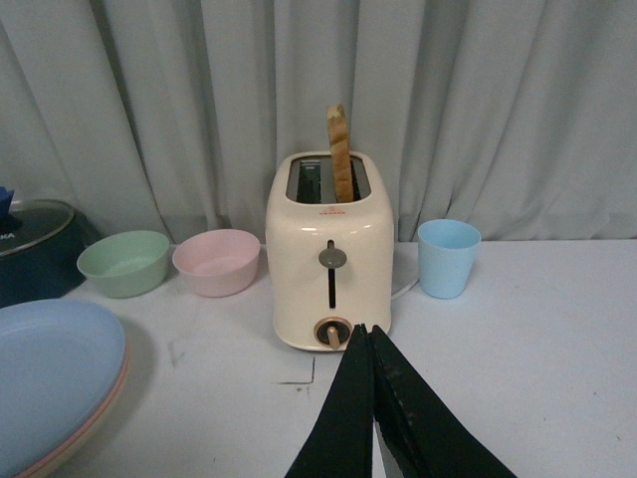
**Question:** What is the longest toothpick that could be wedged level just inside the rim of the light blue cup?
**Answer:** ~6.9 centimetres

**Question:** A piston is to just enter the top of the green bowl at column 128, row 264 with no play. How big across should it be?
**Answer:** ~11.0 centimetres

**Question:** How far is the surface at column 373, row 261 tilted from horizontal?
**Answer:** ~85°

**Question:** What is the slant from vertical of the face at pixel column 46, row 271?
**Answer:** ~4°

